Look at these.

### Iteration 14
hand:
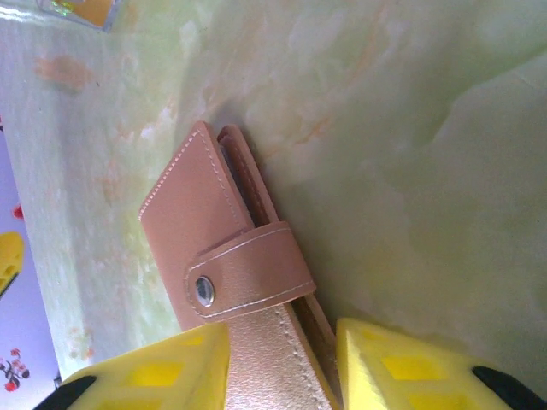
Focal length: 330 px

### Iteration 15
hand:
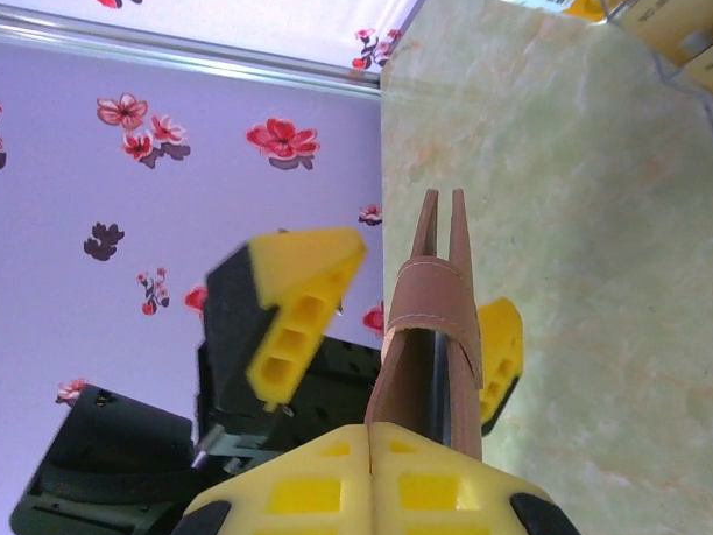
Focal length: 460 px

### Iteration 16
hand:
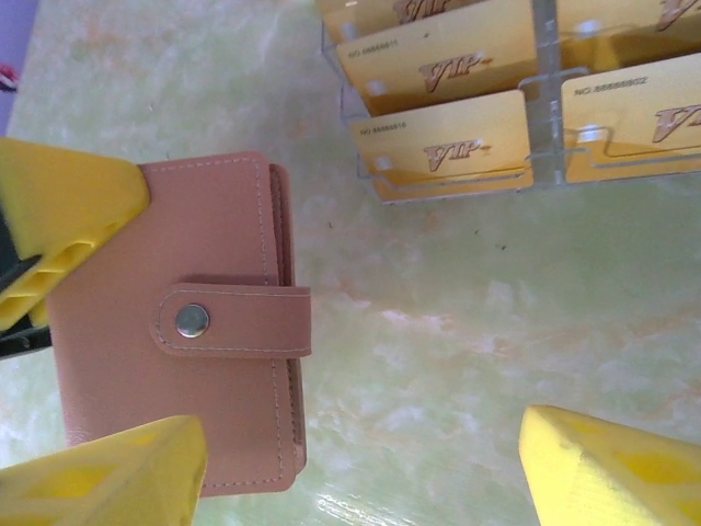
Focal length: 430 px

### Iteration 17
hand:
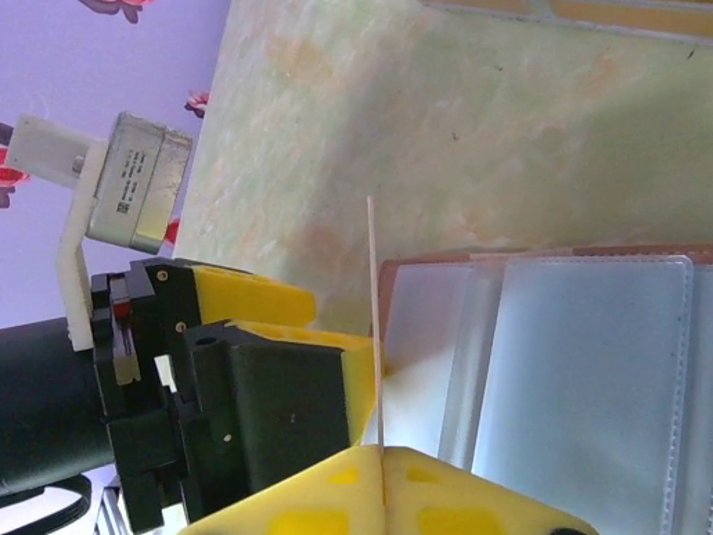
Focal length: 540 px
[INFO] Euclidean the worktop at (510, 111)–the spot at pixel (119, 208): 13.5 cm.
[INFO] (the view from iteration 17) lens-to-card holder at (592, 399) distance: 12.9 cm.
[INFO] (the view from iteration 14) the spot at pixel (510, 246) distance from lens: 6.5 cm.
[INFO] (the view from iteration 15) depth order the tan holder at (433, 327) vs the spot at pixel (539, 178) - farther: The spot at pixel (539, 178).
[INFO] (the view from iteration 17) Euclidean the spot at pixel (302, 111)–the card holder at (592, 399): 29.1 cm.
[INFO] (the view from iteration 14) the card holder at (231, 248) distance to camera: 9.6 cm.
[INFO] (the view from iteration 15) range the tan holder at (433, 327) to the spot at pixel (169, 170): 66.9 cm.
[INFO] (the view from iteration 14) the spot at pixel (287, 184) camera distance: 10.6 cm.
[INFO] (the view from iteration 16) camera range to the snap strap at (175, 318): 12.6 cm.
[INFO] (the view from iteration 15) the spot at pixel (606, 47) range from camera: 29.7 cm.
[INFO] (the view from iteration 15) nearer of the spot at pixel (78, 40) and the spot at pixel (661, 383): The spot at pixel (661, 383).
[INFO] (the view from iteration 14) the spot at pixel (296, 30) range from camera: 9.4 cm.
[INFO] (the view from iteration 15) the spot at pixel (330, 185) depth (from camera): 76.0 cm.
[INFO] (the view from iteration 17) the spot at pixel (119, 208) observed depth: 16.9 cm.
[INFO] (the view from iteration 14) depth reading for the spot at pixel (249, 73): 11.0 cm.
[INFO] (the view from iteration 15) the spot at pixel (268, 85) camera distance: 75.1 cm.
